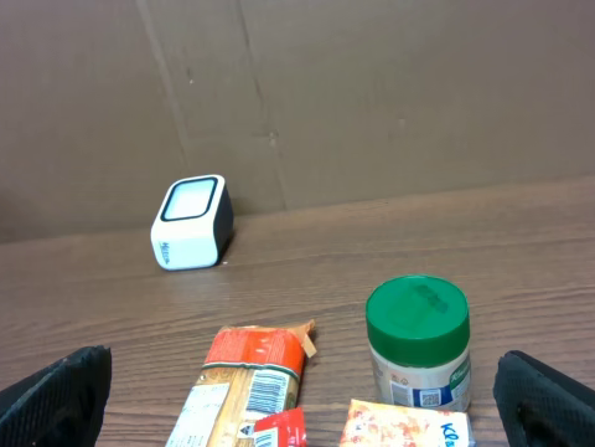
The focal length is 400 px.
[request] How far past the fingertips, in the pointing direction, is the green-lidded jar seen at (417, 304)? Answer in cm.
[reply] roughly 14.5 cm
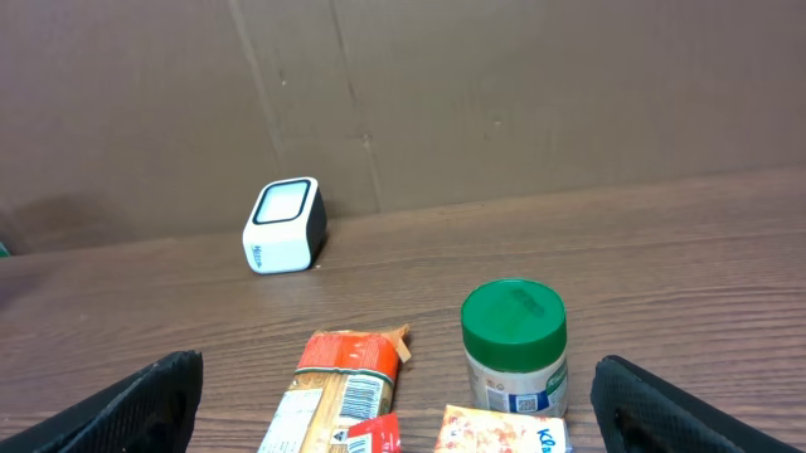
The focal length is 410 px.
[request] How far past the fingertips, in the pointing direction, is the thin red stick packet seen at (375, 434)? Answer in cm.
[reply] roughly 10.5 cm
